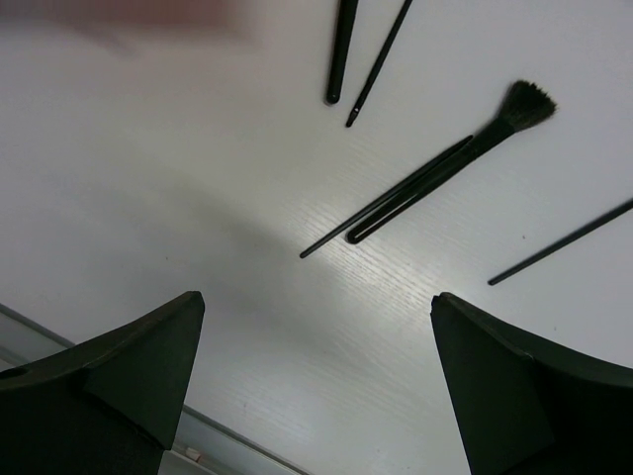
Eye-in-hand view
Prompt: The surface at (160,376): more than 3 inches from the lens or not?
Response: yes

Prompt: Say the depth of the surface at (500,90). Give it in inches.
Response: approx. 11.9 inches

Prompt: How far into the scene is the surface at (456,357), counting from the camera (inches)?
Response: approx. 4.8 inches

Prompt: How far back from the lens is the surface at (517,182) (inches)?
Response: approx. 12.0 inches

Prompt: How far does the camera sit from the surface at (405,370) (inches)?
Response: approx. 11.6 inches

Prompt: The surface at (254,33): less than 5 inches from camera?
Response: no

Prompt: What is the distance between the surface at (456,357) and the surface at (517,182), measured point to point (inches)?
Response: approx. 9.0 inches

